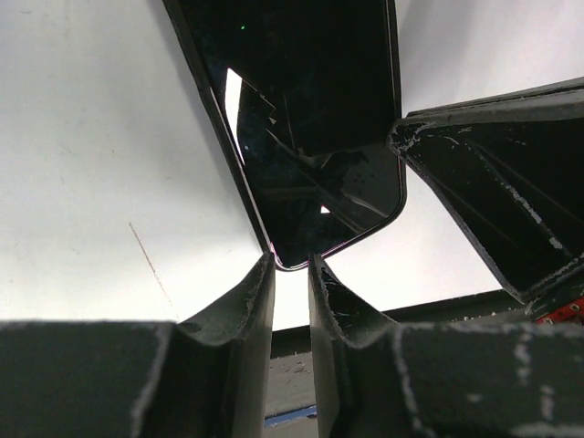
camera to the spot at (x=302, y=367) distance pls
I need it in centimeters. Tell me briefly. 21.9 centimeters or so.
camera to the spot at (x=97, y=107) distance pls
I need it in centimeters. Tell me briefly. 11.4 centimeters or so.
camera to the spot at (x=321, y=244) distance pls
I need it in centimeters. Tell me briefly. 17.0 centimeters or so.
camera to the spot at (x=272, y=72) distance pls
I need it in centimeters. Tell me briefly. 12.1 centimeters or so.
